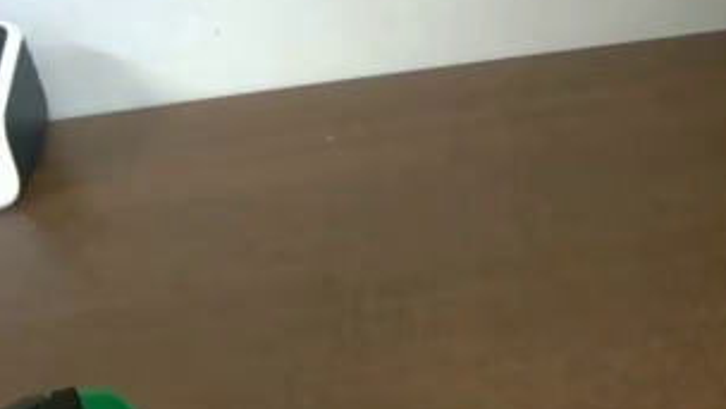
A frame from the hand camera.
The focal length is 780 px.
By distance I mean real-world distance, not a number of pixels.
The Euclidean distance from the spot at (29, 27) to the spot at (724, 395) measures 53.8 cm.
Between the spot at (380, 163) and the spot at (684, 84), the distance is 23.4 cm.
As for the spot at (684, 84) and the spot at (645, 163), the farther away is the spot at (684, 84).
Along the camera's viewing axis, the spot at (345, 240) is 44.1 cm out.
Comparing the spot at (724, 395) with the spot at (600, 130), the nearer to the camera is the spot at (724, 395).
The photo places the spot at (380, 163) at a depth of 51.1 cm.
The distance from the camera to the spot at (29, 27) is 60.3 cm.
